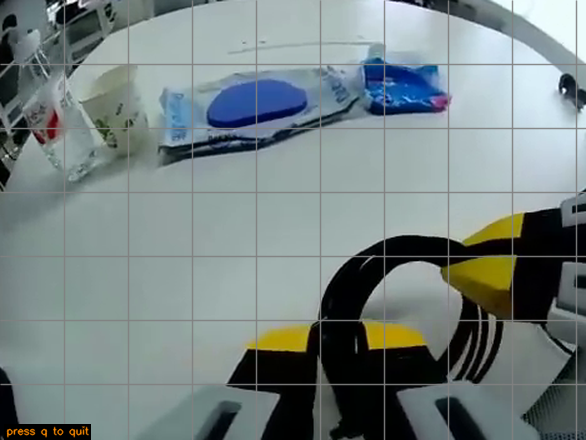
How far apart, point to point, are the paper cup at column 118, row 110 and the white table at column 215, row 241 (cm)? Around 16.2 centimetres.
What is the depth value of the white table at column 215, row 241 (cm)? 19.1 centimetres from the camera.
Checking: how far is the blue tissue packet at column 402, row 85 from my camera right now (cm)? The camera is 29.2 centimetres from the blue tissue packet at column 402, row 85.
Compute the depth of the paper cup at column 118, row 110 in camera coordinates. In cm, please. Maybe 19.6 centimetres.
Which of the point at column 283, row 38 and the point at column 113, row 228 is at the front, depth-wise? The point at column 113, row 228 is nearer the lens.
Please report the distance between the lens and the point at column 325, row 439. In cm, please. Somewhere near 11.9 centimetres.
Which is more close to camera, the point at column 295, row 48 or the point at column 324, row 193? That's the point at column 324, row 193.
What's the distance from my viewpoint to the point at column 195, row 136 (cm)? About 23.6 centimetres.
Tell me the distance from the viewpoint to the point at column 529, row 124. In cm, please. I'd estimate 30.7 centimetres.
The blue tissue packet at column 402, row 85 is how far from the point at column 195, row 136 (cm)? The distance is about 26.0 centimetres.
